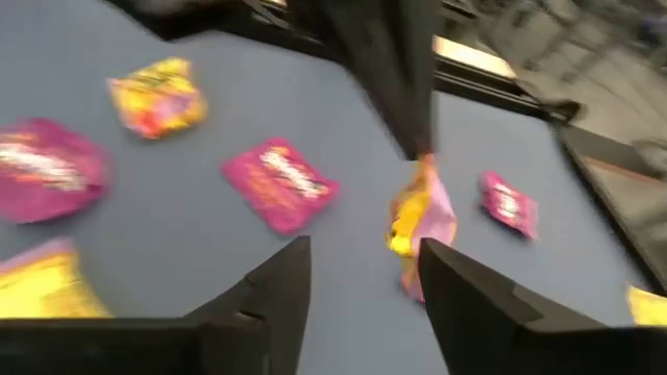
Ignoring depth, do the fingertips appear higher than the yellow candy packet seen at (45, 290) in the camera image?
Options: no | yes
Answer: yes
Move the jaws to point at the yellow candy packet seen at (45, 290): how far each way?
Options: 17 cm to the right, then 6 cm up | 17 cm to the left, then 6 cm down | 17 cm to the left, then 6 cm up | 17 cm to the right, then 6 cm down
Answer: 17 cm to the left, then 6 cm down
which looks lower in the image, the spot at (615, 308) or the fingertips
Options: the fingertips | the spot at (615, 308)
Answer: the spot at (615, 308)
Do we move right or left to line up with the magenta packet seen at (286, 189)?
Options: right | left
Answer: left
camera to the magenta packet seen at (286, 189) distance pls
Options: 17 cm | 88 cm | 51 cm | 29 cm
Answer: 29 cm
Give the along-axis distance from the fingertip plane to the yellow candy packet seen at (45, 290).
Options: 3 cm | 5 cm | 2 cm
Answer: 5 cm
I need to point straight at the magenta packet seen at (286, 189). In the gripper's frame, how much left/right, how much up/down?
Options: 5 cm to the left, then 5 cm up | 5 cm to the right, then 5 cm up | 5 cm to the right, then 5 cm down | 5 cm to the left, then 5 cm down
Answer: 5 cm to the left, then 5 cm down
